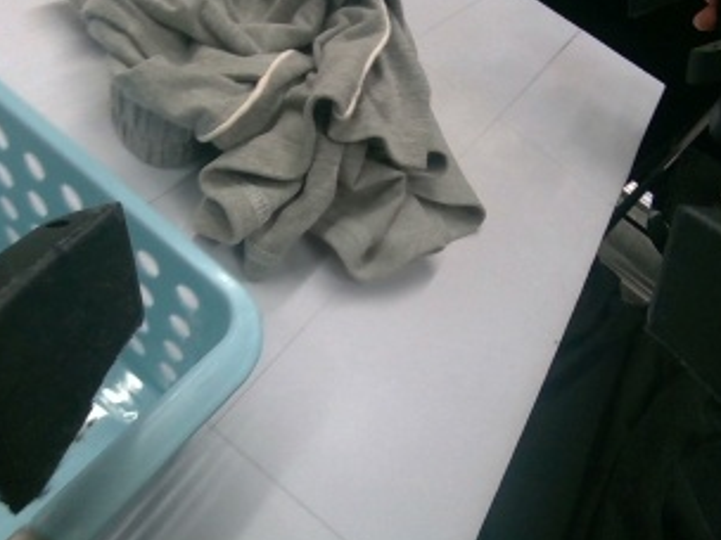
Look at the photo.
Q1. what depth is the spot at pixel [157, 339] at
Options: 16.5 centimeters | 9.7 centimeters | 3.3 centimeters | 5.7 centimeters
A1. 16.5 centimeters

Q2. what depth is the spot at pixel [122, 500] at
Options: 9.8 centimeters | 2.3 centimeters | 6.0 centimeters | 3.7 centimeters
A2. 9.8 centimeters

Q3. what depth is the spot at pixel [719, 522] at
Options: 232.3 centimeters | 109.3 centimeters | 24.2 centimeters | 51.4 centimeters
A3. 24.2 centimeters

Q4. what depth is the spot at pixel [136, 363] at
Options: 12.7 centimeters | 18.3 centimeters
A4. 18.3 centimeters

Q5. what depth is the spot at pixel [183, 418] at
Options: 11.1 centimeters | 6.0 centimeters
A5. 11.1 centimeters

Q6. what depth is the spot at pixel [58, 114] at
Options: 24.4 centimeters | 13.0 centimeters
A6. 24.4 centimeters

